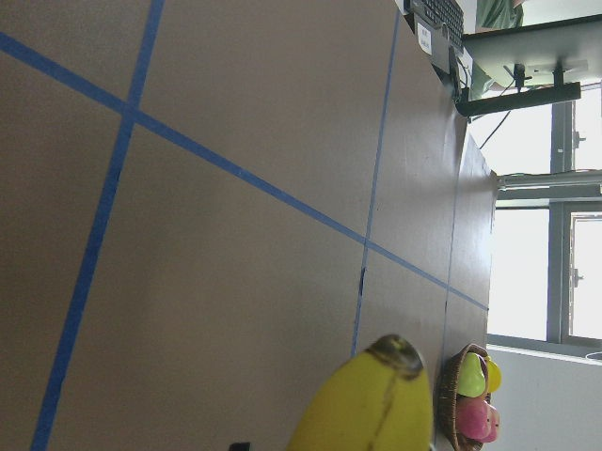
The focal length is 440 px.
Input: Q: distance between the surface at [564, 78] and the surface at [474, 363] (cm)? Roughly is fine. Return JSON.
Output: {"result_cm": 76}
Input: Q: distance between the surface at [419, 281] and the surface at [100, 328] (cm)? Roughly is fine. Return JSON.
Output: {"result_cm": 62}
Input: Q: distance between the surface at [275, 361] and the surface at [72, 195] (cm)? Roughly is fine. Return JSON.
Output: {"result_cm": 26}
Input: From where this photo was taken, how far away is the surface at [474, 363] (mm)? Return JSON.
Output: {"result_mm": 890}
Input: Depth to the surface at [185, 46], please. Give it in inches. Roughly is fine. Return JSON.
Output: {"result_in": 14}
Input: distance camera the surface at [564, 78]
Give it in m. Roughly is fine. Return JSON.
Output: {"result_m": 1.10}
